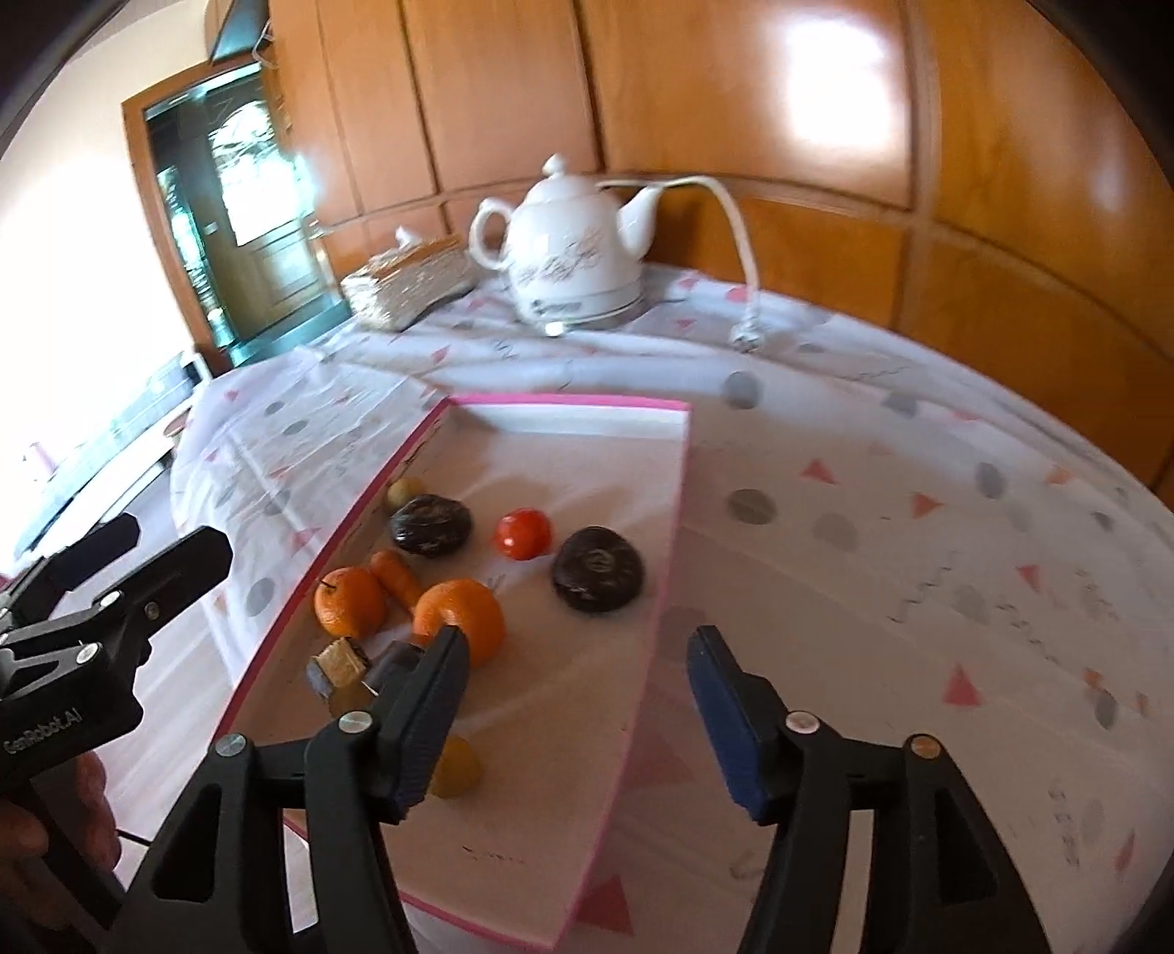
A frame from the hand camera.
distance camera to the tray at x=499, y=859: 14 centimeters.
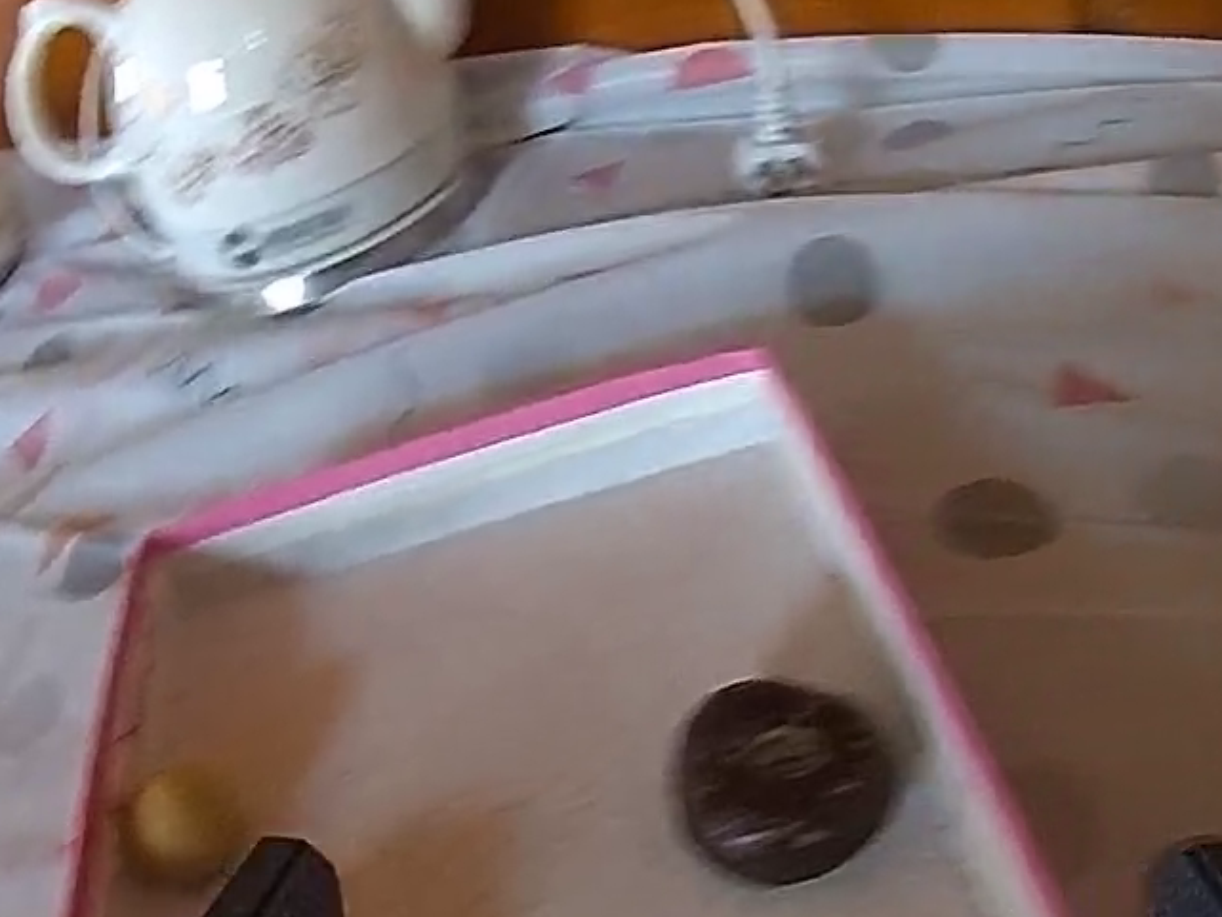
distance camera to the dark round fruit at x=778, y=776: 22 centimeters.
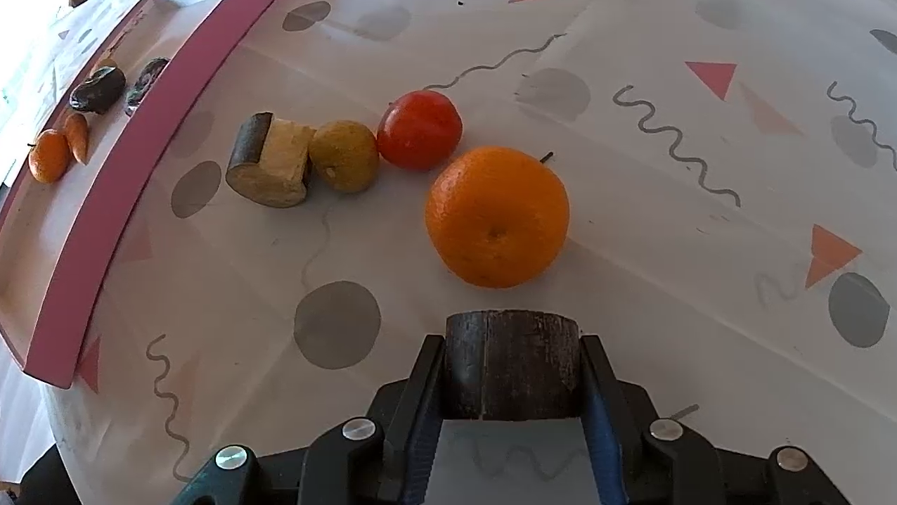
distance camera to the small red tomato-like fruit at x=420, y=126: 14 centimeters.
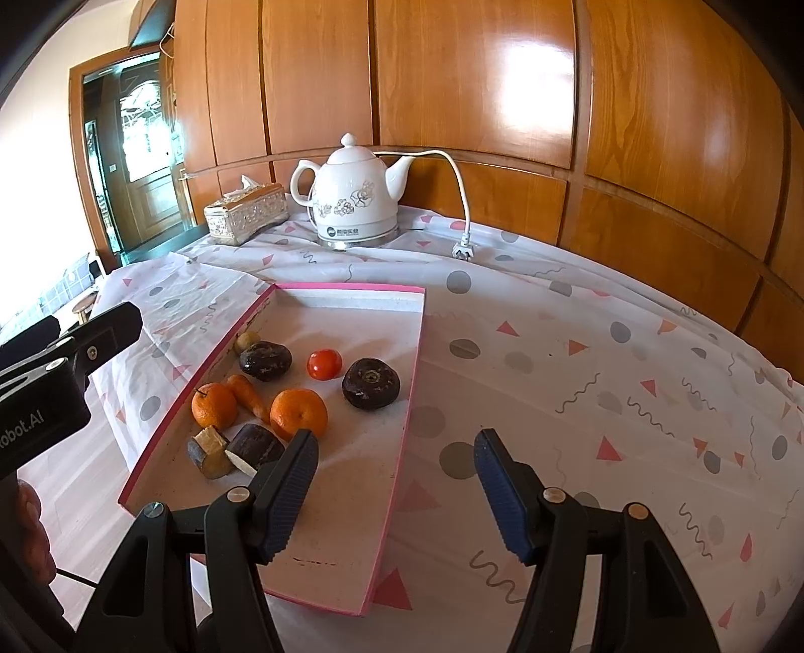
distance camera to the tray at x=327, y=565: 15 centimeters.
